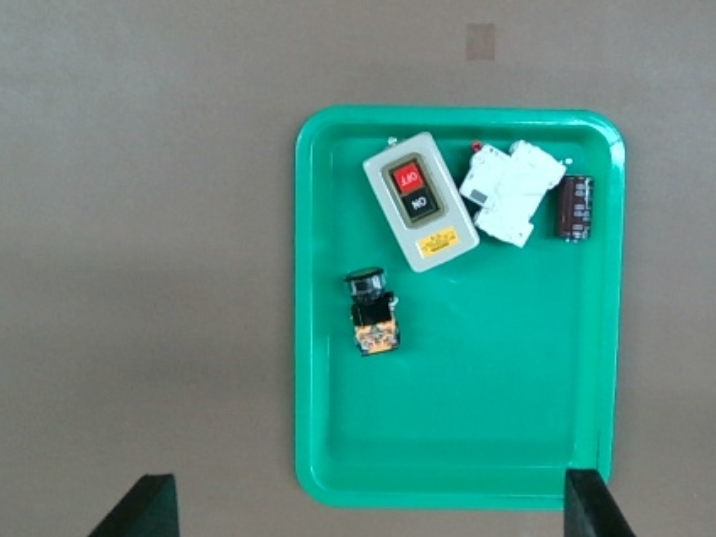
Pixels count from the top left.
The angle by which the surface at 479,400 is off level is 0 degrees.
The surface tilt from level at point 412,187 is 2 degrees.
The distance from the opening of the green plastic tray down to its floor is 3 cm.
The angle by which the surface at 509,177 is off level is 1 degree.
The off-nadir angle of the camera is 10 degrees.
